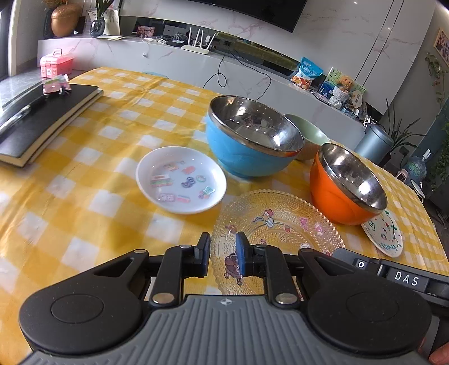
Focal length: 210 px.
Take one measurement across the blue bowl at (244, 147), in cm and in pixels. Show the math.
Physical size ~ 10.1 cm
Edge pixels: (206, 124), (295, 155)
Size in pixels = sqrt((295 - 206)**2 + (155 - 124)**2) = 94 px
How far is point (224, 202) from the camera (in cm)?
22.3
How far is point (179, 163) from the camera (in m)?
0.236
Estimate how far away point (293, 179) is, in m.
0.298
